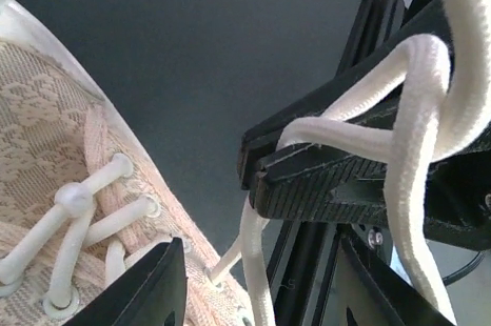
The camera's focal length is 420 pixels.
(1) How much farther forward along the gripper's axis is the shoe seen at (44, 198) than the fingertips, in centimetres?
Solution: ~3.4cm
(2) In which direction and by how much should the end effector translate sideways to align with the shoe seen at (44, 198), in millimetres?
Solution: 69mm left
